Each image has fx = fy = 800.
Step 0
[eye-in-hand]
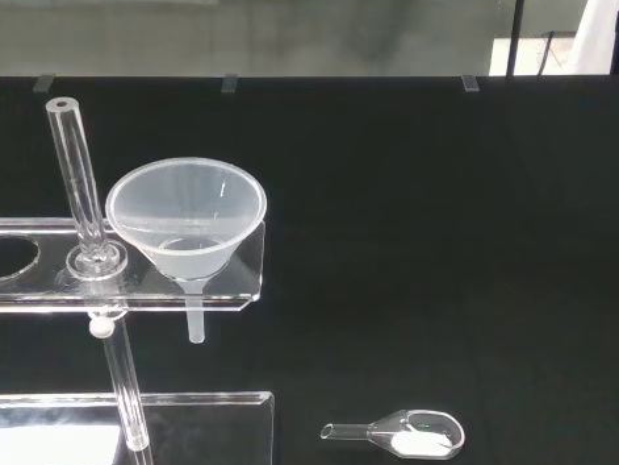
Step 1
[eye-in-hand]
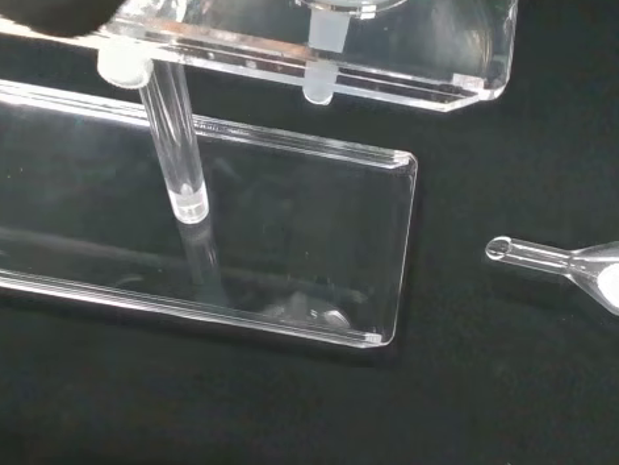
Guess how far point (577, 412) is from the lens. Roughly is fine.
Point (577, 412) appears at a camera distance of 34 centimetres.

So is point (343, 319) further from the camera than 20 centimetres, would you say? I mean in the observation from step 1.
yep

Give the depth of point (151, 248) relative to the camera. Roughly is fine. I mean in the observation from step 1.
Measured from the camera, point (151, 248) is 36 centimetres away.

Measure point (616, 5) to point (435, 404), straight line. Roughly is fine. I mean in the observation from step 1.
A straight line from point (616, 5) to point (435, 404) would be 24 centimetres long.

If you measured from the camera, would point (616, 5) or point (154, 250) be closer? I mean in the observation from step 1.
Comparing point (616, 5) and point (154, 250), the smaller distance from the camera belongs to point (154, 250).

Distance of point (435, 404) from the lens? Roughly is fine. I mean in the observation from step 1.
Looking through the camera, point (435, 404) is about 34 centimetres away.

